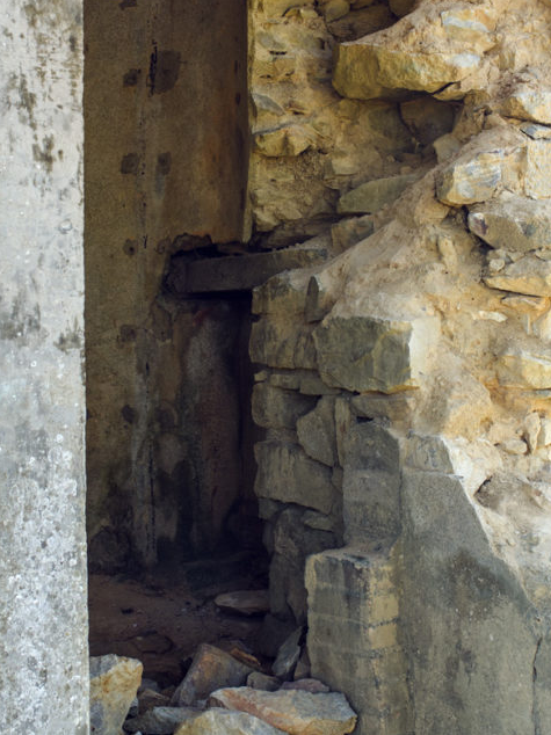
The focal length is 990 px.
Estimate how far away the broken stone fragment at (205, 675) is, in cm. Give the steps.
Edge pixels: (216, 647), (185, 707)
Real size ~ 25.4 cm
Size in the image = sqrt((216 - 185)**2 + (707 - 647)**2) = 68 px
Distance = focal length * real size / size in the image = 990 * 25.4 / 68 = 369.8 cm
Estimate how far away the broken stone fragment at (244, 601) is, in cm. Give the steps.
Edge pixels: (214, 605), (269, 602)
Real size ~ 26.8 cm
Size in the image = sqrt((269 - 214)**2 + (605 - 602)**2) = 55 px
Distance = focal length * real size / size in the image = 990 * 26.8 / 55 = 482.4 cm
